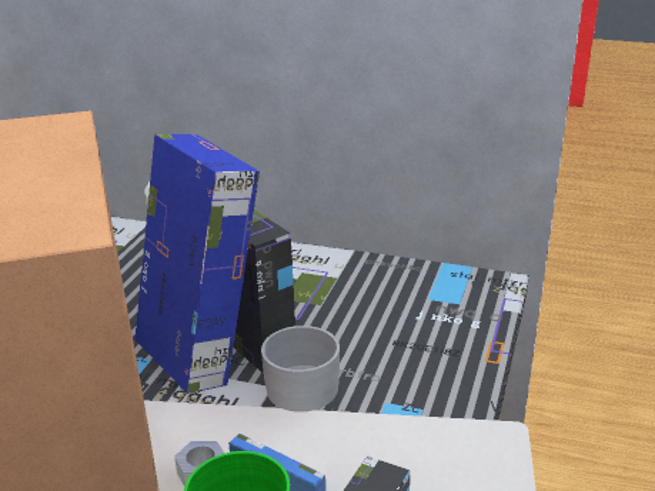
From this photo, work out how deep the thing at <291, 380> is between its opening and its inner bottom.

approximately 3.8 cm

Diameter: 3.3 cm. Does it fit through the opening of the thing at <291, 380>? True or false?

true

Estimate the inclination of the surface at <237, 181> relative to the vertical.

approximately 0 degrees

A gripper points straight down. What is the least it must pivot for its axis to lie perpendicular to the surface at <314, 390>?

approximately 87 degrees

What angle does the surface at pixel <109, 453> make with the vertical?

approximately 0 degrees

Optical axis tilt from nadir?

approximately 61 degrees

